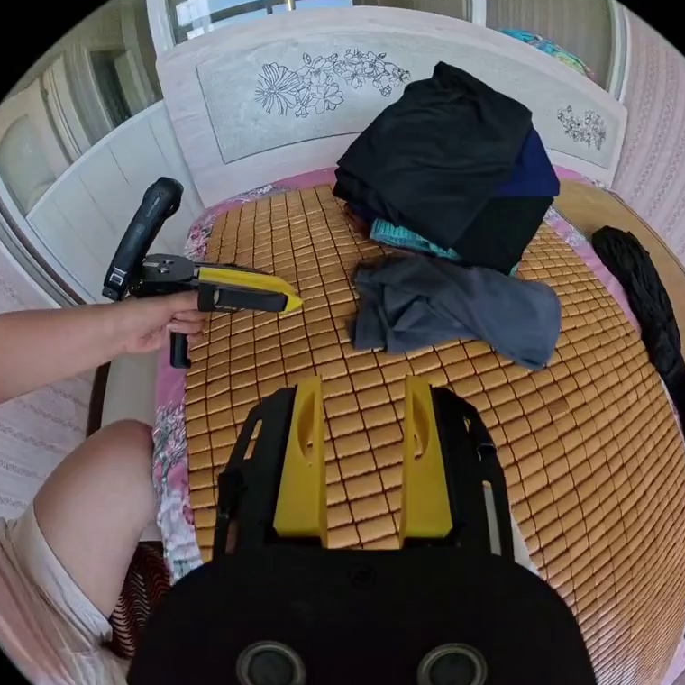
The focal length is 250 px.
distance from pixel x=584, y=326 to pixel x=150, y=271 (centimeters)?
I'd say 57.2 cm.
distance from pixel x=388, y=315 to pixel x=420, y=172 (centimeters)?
I'd say 18.7 cm.
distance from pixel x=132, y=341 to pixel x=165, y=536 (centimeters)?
I'd say 23.5 cm.
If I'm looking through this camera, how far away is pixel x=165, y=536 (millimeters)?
Depth: 206 mm.
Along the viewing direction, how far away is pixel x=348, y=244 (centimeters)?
Estimated at 43.2 cm.
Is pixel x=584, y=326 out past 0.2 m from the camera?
Yep.
